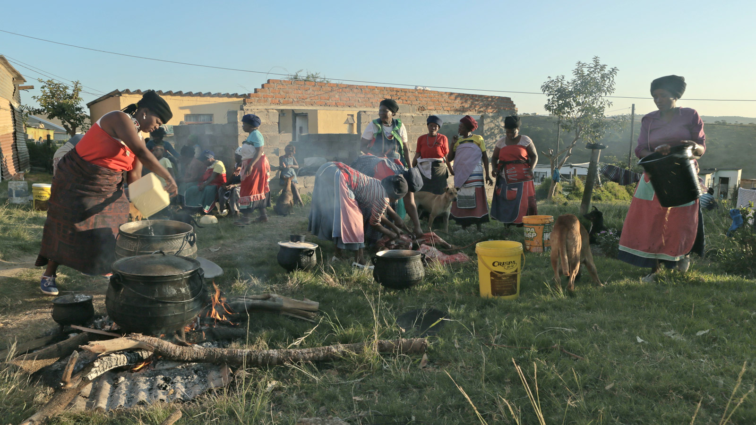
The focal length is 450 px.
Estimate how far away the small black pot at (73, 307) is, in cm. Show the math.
Opposite edges: (52, 310), (94, 310)
Physical size ~ 31.2 cm
Size in pixels = 94 - 52 = 42 px
Depth = focal length * physical size / size in pixels = 450 * 31.2 / 42 = 334.3 cm
